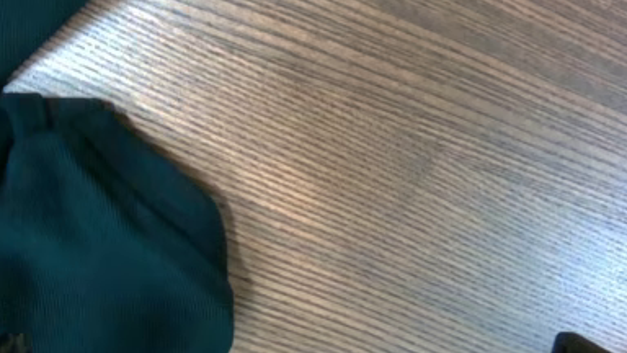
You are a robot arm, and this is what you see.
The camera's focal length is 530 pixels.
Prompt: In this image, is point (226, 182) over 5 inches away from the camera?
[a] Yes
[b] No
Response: [a] Yes

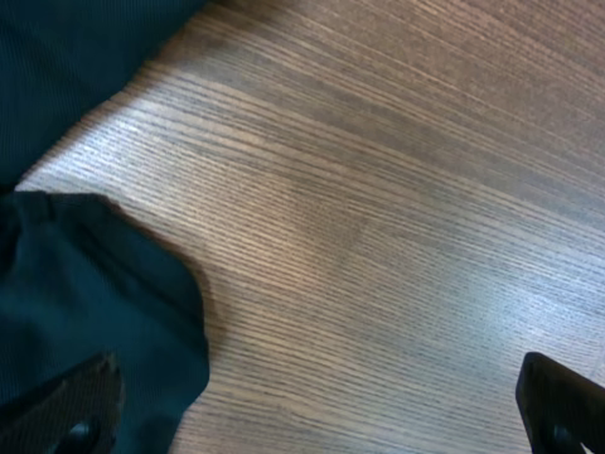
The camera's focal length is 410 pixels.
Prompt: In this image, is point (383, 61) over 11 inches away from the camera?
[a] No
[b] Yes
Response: [a] No

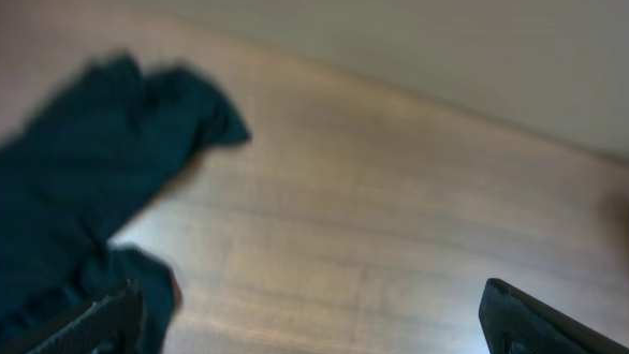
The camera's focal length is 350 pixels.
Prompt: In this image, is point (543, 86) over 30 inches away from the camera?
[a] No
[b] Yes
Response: [a] No

